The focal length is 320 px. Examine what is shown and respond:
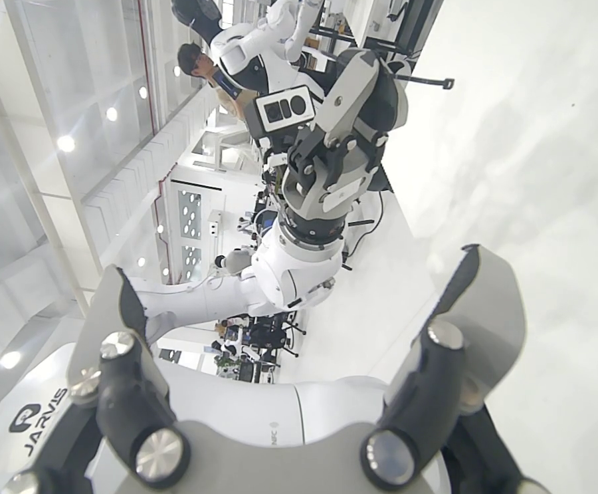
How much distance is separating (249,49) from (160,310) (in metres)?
1.360

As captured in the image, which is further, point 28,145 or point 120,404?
point 28,145

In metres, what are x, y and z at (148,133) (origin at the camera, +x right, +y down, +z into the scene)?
(-2.725, -2.067, 5.346)

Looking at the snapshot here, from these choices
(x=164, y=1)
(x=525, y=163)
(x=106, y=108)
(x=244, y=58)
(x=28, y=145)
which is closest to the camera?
(x=525, y=163)

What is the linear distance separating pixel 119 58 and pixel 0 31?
1923mm

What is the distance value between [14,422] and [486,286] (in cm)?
49.7

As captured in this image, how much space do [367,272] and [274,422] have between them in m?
2.134

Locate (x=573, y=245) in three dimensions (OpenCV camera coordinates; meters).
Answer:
(0.182, -0.001, 0.207)

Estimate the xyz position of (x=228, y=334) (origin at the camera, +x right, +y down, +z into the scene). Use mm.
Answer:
(-1016, 1292, 4389)

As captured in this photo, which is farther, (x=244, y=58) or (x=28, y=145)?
(x=28, y=145)

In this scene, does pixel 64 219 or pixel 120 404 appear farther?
pixel 64 219

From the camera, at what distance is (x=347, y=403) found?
0.444 meters

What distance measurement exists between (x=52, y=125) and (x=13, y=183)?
937 millimetres

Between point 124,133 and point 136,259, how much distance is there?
2.198 m

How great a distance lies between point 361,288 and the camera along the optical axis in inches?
98.62

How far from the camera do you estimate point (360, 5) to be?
4.518 ft

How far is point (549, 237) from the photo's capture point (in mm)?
225

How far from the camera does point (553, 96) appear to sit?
245 mm

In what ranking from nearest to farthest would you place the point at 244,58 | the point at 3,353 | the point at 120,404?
the point at 120,404 → the point at 244,58 → the point at 3,353

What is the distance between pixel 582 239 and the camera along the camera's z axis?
203 mm

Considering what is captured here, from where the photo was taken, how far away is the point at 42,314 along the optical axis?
13.765ft

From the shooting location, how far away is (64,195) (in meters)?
3.565

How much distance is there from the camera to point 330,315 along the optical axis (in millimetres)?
3219
